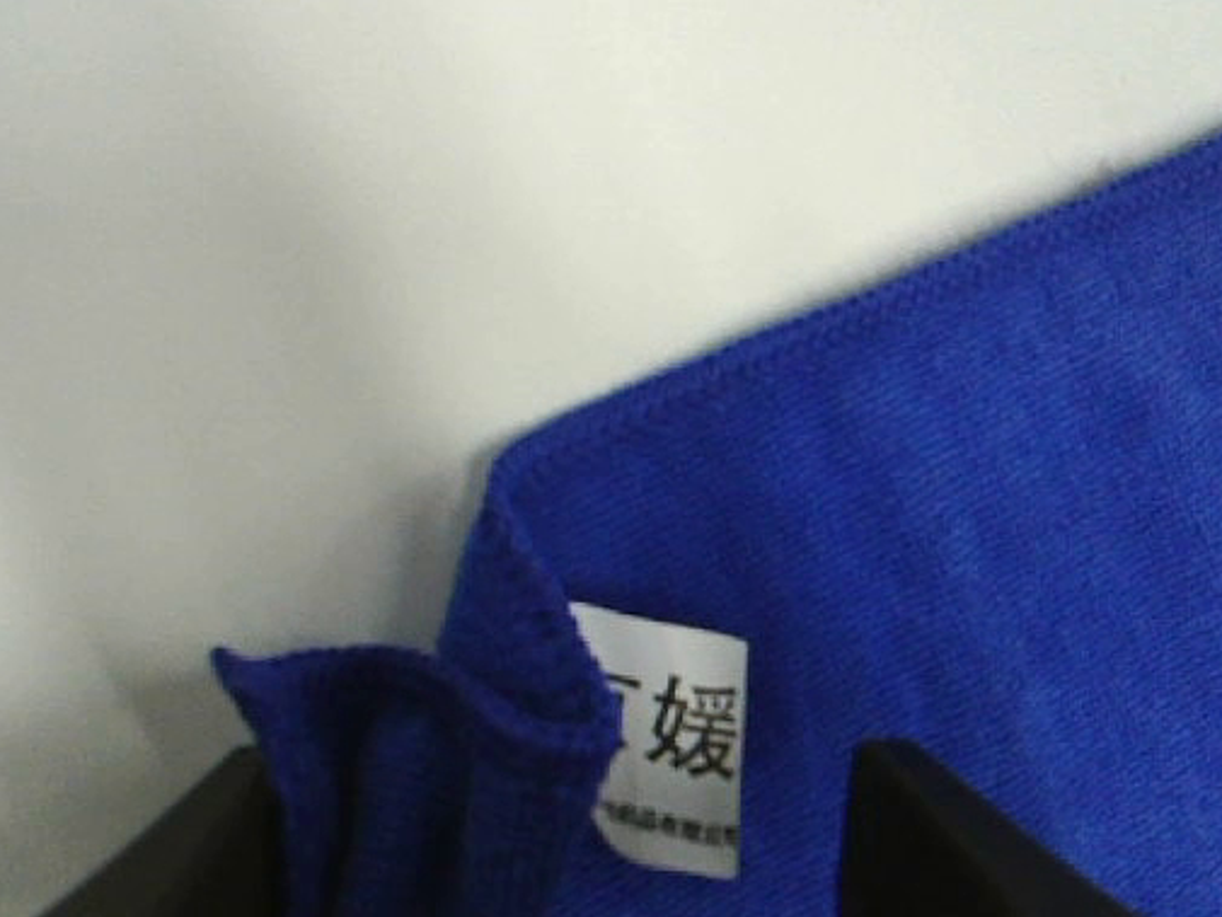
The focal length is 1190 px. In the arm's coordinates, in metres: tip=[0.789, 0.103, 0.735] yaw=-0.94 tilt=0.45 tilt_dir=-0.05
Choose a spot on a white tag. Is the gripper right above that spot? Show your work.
White tag: pixel (673, 744)
Where the gripper would land: (558, 828)
Gap right in the image ≈ 0.013 m
Gap up in the image ≈ 0.008 m
Image right, in the arm's axes = (cos(yaw), sin(yaw)) = (cos(-0.94), sin(-0.94)) = (0.590, -0.808)
Image up, in the arm's axes = (-sin(yaw), cos(yaw)) = (0.808, 0.590)
Move = gap right × image right + gap up × image up = 0.013 × (0.590, -0.808) + 0.008 × (0.808, 0.590) = (0.014, -0.006) m
Goal = tip + move = (0.789, 0.103) + (0.014, -0.006) = (0.803, 0.097) m
Distance to move = √(0.014² + (-0.006)²) = 0.015 m
Lined up (within 0.02 m)? 0.015 < 0.02, so yes
